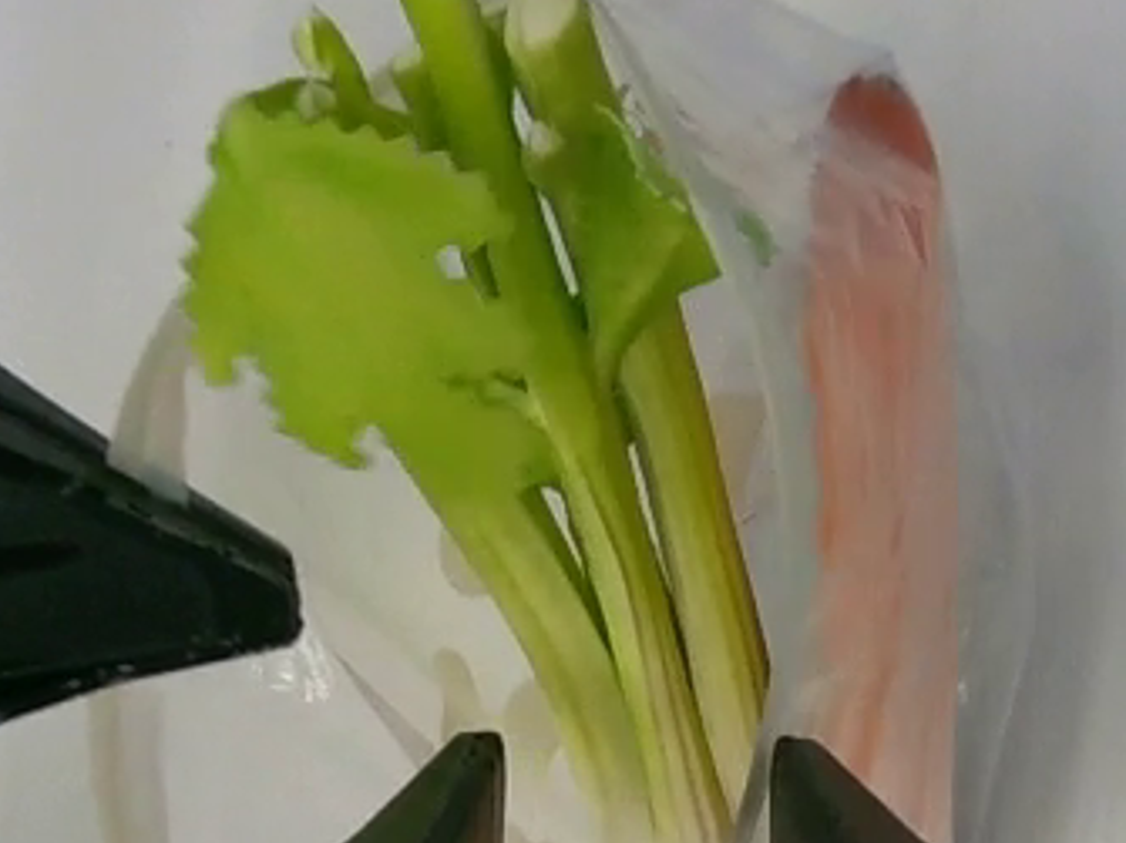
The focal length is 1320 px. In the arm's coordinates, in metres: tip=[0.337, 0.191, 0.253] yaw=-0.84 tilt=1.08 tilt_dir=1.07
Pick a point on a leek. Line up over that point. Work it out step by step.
Leek: pixel (536, 414)
Where the gripper would land: (1117, 750)
Error right in the image ≈ -0.022 m
Error up in the image ≈ 0.047 m
Image right, in the arm's axes = (cos(yaw), sin(yaw)) = (cos(-0.84), sin(-0.84)) = (0.667, -0.745)
Image up, in the arm's axes = (-sin(yaw), cos(yaw)) = (0.745, 0.667)
Move = error right × image right + error up × image up = -0.022 × (0.667, -0.745) + 0.047 × (0.745, 0.667) = (0.020, 0.048) m
Goal = tip + move = (0.337, 0.191) + (0.020, 0.048) = (0.357, 0.239) m
Length of the move = √(0.020² + 0.048²) = 0.052 m
Lined up before moving (within 0.02 m)? 0.052 ≥ 0.02, so no
